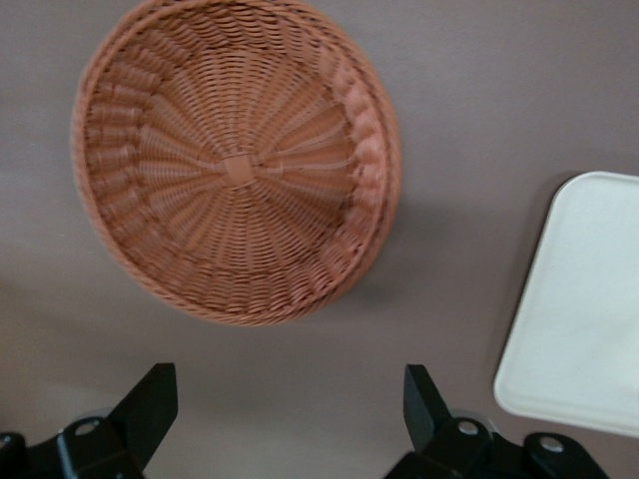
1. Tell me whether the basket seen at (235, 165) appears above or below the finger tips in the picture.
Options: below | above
above
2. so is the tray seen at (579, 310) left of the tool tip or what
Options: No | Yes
No
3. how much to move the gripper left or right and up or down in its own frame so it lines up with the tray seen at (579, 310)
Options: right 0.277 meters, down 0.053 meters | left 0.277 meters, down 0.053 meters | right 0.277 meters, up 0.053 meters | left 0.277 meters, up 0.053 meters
right 0.277 meters, down 0.053 meters
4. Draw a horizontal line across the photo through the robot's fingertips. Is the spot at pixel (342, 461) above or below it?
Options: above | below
below
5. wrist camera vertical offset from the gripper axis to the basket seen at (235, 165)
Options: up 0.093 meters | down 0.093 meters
up 0.093 meters
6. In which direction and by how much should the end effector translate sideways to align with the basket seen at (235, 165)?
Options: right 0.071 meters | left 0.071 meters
left 0.071 meters
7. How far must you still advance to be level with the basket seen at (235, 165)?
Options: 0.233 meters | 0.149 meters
0.233 meters
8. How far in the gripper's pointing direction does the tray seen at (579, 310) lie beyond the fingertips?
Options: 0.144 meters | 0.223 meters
0.223 meters
